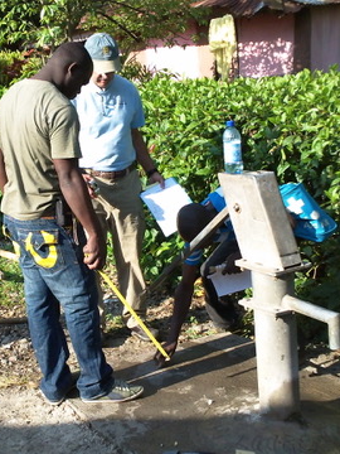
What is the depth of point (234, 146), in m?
4.73
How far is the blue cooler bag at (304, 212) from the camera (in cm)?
366.0
